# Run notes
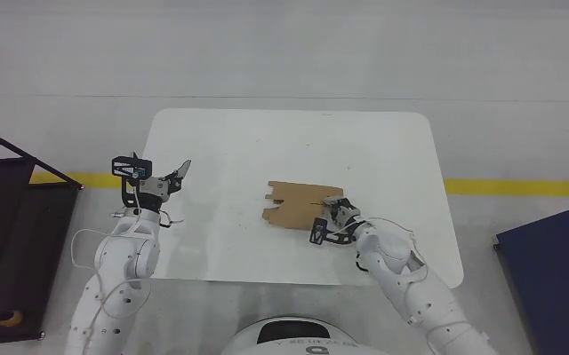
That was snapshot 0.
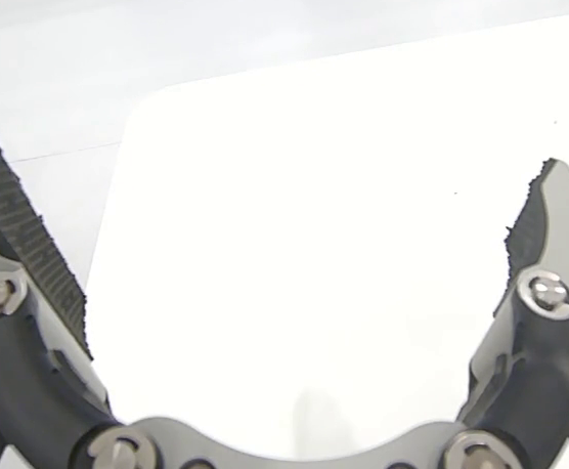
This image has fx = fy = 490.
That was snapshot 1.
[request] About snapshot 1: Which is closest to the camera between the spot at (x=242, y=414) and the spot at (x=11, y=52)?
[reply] spot at (x=242, y=414)
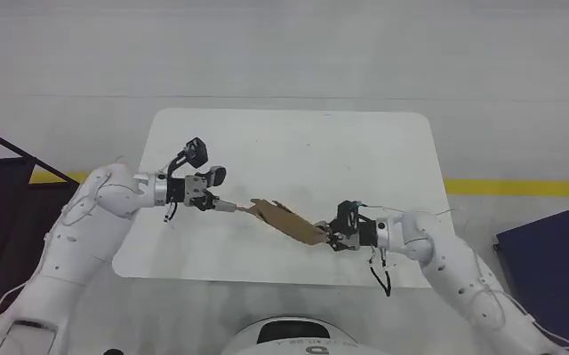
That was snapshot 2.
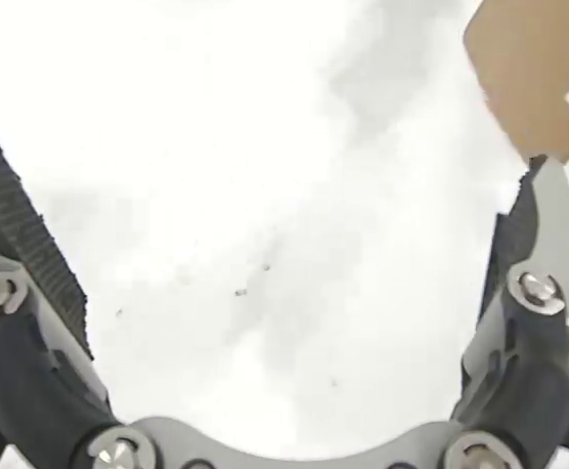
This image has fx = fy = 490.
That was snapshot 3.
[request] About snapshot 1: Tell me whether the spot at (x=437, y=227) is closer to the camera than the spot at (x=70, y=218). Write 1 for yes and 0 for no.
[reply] 1
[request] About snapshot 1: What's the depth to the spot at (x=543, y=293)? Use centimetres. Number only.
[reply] 9.0
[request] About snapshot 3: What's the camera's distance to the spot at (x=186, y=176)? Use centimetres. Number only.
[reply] 29.2
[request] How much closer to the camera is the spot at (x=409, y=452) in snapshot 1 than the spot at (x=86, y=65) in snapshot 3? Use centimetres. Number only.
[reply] 21.2
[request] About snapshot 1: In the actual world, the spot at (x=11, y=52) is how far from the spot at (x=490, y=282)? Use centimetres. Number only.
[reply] 221.2
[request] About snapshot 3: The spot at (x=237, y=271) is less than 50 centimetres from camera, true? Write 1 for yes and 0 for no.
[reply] 1
